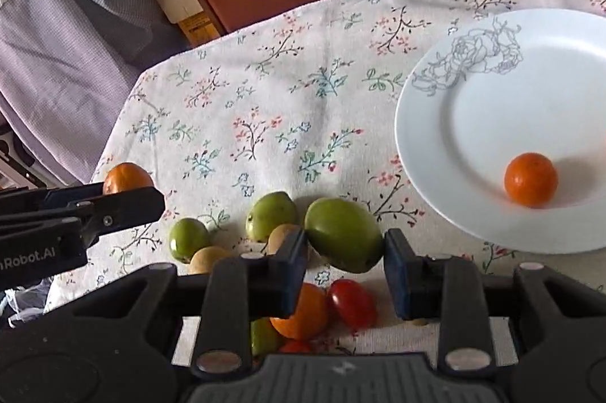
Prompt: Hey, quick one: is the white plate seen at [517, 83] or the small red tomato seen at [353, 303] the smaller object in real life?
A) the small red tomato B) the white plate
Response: A

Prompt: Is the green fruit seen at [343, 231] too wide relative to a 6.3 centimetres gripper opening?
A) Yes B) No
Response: B

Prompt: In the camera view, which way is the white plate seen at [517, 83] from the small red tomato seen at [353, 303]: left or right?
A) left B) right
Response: B

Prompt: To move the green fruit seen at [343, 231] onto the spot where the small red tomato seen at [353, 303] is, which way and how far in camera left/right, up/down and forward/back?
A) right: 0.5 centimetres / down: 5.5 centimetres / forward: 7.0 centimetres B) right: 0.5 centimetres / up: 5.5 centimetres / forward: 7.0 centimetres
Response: A

